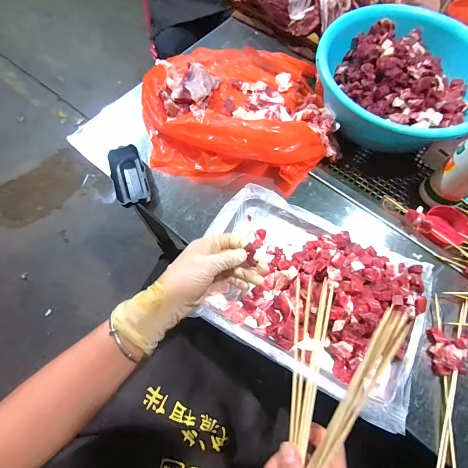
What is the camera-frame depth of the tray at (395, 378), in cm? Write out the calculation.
Edges: (204, 234), (422, 334)
Physical span parallel to the image plane ≈ 32.4 cm
Apparent span = √((422 − 204)² + (334 − 234)²) = 240 px
Focal length ≈ 280 px
Depth = focal length × physical span / apparent span = 280 × 32.4 / 240 = 37.8 cm
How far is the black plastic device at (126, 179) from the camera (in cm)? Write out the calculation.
Edges: (122, 146), (134, 205)
Physical span parallel to the image plane ≈ 9.9 cm
Apparent span = √((134 − 122)² + (205 − 146)²) = 60 px
Depth = focal length × physical span / apparent span = 280 × 9.9 / 60 = 46.2 cm
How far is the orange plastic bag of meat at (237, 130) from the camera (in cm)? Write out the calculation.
Edges: (143, 120), (334, 122)
Physical span parallel to the image plane ≈ 33.7 cm
Apparent span = √((334 − 143)² + (122 − 120)²) = 191 px
Depth = focal length × physical span / apparent span = 280 × 33.7 / 191 = 49.4 cm
